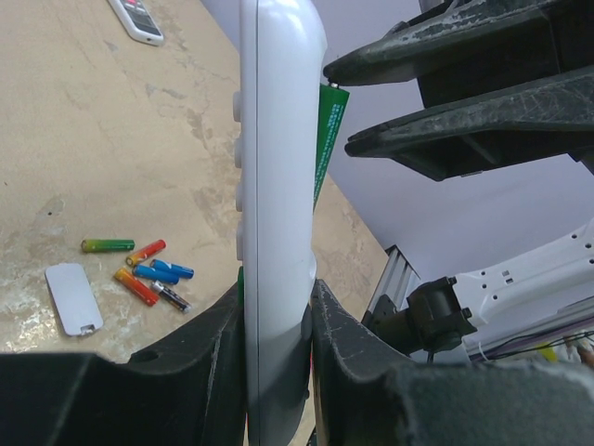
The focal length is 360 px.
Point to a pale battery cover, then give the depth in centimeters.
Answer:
(71, 297), 27.9 centimeters

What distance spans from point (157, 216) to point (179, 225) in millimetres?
26

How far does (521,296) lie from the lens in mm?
444

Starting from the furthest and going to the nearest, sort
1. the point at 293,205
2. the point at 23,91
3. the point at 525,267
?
the point at 525,267
the point at 23,91
the point at 293,205

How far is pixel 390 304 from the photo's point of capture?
644 mm

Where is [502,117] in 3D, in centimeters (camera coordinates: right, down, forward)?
(5.9, -3.2, 10.7)

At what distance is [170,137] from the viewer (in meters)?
0.47

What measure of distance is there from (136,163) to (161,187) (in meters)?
0.04

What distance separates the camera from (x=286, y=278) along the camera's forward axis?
0.311 feet

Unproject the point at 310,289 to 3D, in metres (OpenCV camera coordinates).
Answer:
(0.002, 0.018, 0.103)

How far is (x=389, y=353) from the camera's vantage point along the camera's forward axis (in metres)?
0.07

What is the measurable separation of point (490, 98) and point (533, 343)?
814 millimetres

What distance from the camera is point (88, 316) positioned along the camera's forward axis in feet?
0.91

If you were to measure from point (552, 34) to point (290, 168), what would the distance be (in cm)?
11.0

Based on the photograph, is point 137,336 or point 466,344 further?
point 466,344

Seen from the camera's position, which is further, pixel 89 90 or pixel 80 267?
pixel 89 90

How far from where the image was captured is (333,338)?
0.277ft

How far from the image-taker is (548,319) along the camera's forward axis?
0.72 meters
